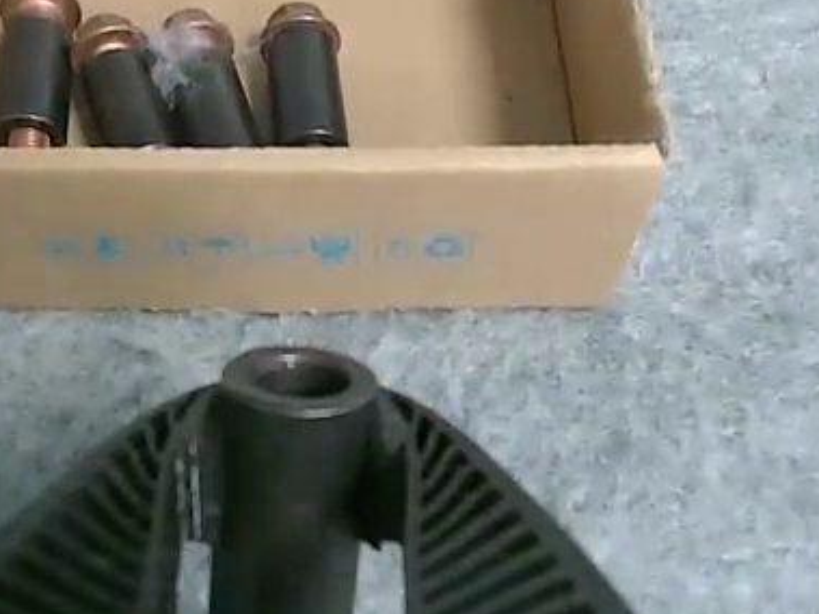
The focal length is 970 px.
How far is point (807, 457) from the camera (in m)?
0.191
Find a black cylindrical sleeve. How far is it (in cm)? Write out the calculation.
Location: (284, 539)
Edge pixels: (222, 508), (352, 509)
Size in pixels = √((352 - 222)² + (509 - 508)²) = 130 px
Physical size ≈ 1.6 cm
Distance from the camera = focal length × physical size / size in pixels = 970 × 1.6 / 130 = 11.9 cm
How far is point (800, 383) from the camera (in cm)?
20.0
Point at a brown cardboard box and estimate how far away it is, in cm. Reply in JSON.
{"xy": [249, 230], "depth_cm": 18.8}
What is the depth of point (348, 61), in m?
0.256
